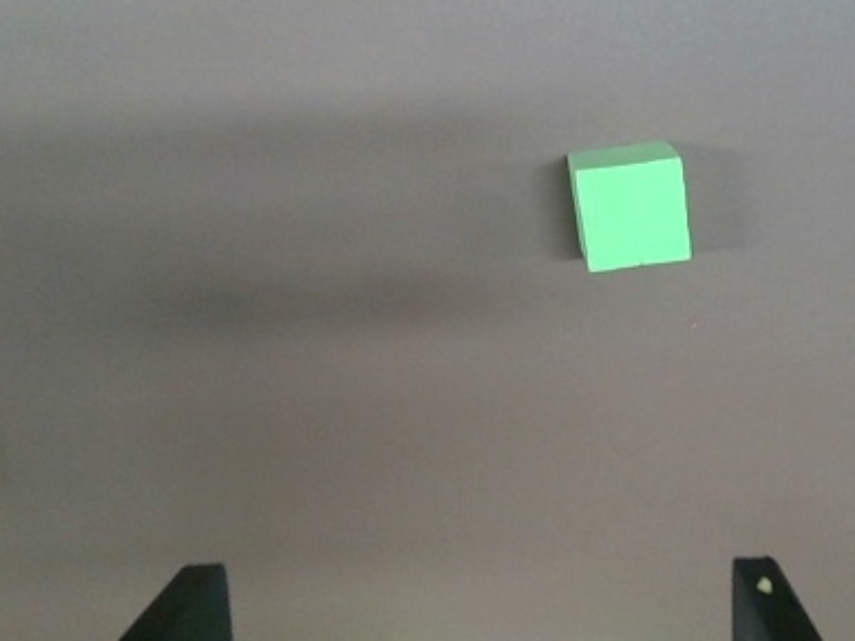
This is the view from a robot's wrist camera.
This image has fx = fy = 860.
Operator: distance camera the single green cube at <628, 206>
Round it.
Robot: About 0.48 m.
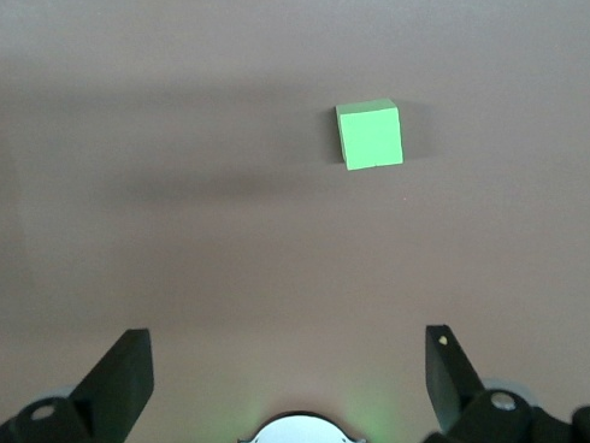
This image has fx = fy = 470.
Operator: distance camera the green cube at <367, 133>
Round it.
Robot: About 0.48 m.
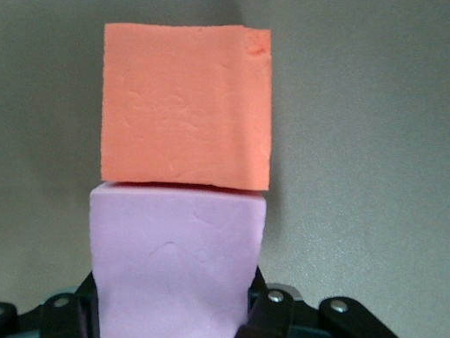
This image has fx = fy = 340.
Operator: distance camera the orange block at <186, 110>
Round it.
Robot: About 0.12 m.
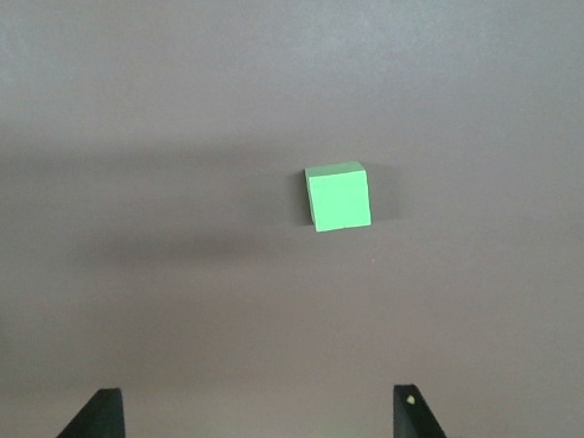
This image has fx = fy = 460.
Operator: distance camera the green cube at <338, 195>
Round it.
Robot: About 0.48 m.
